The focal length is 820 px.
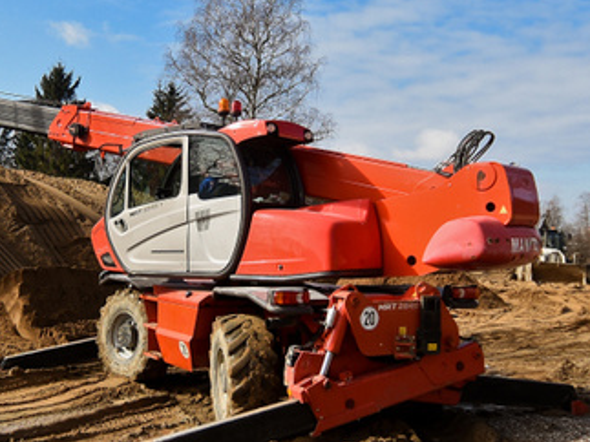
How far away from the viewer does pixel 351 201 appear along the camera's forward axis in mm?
6408

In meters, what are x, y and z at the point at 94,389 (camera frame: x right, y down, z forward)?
(-2.01, 1.69, 7.99)

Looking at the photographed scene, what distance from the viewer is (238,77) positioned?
27.4 meters

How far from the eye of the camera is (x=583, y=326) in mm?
14167

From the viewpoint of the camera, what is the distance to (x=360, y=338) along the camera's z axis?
5683mm

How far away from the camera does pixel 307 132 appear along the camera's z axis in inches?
270

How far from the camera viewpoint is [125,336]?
27.6 feet

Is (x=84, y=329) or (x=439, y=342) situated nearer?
(x=439, y=342)

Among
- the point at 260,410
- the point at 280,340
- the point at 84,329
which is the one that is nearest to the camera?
the point at 260,410

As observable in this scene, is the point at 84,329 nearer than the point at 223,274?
No

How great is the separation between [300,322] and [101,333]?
3064 mm

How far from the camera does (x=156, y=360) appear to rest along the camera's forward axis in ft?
26.8

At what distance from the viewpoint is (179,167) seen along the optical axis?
24.1 ft

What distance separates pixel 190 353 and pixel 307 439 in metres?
1.55

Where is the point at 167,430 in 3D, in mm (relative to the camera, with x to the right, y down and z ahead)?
(-1037, 1671, 6515)

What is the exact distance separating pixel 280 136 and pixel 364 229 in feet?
3.49

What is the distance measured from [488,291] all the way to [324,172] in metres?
13.3

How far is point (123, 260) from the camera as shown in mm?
8122

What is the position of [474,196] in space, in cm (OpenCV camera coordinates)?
(114, -17, 568)

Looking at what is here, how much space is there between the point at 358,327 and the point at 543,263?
21.0 meters

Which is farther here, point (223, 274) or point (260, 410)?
point (223, 274)

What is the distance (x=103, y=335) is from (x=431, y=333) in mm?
4006

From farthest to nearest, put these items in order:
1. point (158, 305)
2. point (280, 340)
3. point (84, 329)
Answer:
point (84, 329) > point (158, 305) > point (280, 340)
